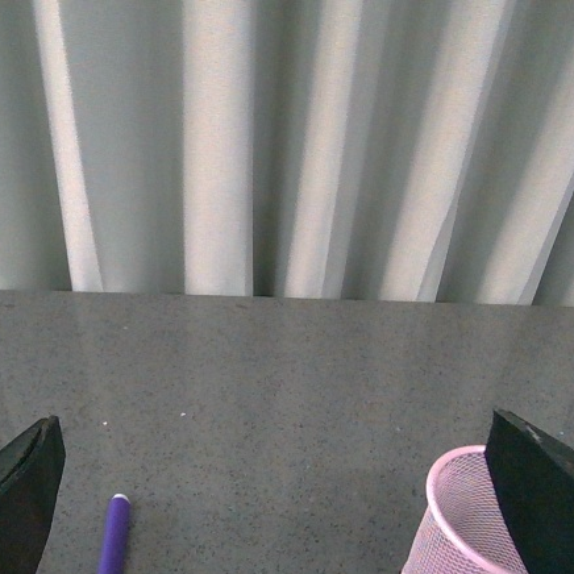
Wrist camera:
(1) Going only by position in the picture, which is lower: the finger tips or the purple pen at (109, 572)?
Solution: In the picture, the purple pen at (109, 572) appears lower than the finger tips.
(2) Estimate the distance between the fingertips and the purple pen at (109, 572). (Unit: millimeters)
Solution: 289 mm away.
